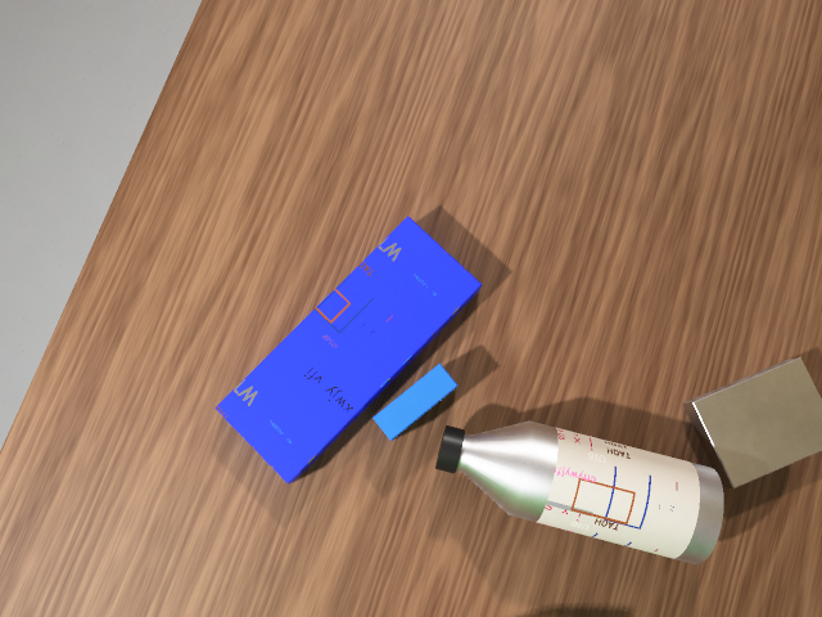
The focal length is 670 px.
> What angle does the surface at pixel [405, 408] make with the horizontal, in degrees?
0
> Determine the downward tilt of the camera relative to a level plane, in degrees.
80
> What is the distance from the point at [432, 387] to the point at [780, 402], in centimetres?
24.2
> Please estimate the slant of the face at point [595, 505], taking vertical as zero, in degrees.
70
